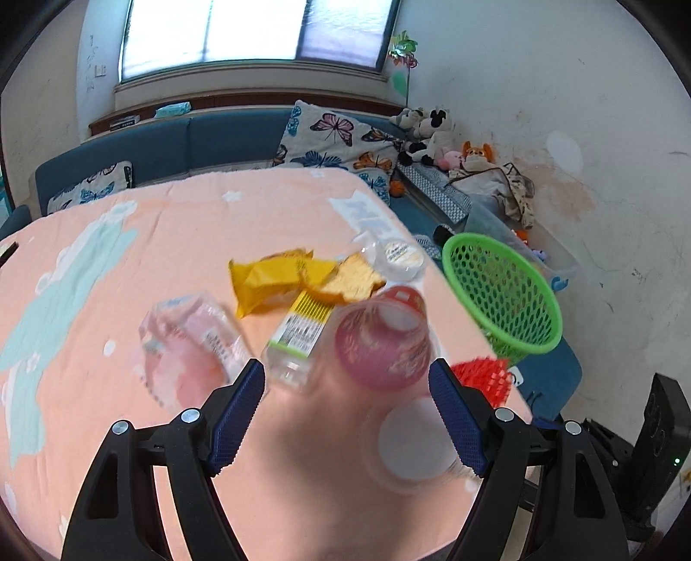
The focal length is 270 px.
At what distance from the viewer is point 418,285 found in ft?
1.19

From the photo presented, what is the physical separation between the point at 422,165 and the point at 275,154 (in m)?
0.73

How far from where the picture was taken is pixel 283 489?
16.5 centimetres

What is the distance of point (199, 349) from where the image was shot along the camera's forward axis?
202 mm

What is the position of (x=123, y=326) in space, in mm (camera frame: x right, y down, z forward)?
(-257, 38, 227)

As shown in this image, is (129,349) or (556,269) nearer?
(129,349)

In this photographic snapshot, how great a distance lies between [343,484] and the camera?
17.7 centimetres

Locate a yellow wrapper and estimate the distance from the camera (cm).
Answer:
(270, 278), 21.8 cm

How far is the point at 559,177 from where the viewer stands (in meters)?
0.71

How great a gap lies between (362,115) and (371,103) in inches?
10.75

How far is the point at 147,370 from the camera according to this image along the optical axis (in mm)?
162

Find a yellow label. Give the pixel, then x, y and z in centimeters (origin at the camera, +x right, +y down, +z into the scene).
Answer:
(300, 335), at (-3.6, 3.4, 21.1)

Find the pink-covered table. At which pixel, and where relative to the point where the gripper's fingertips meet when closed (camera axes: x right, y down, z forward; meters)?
[130, 268], offset (-0.305, -0.071, 0.154)

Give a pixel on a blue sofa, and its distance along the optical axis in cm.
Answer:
[194,143], 95.0 cm

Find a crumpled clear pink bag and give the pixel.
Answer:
(190,345)

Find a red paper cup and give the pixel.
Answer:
(382, 339)

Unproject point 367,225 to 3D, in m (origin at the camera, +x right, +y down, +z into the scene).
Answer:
(0.039, -0.119, 0.451)

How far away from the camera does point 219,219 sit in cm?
39.1

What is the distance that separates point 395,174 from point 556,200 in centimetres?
85.3

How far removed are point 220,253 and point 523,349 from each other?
0.44 m

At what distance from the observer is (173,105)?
35.48 inches

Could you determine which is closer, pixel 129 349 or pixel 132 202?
pixel 129 349

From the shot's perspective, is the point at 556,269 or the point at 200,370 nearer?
the point at 200,370
